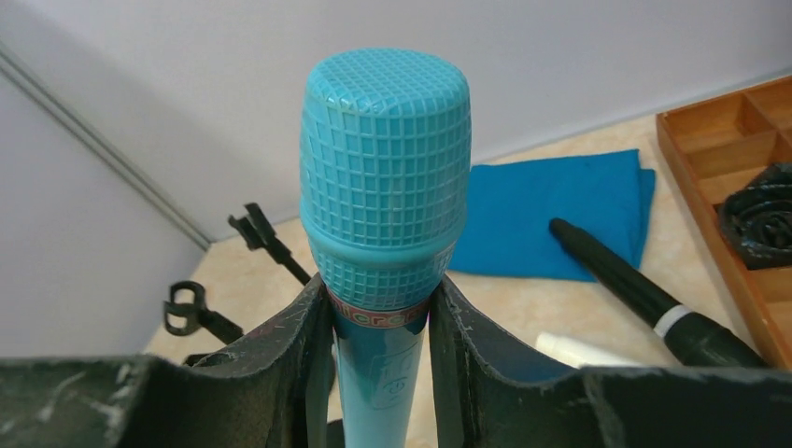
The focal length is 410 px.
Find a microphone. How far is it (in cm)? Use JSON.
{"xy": [386, 103], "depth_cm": 7.8}
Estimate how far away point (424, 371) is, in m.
0.460
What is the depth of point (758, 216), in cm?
34.3
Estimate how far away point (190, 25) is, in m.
0.639
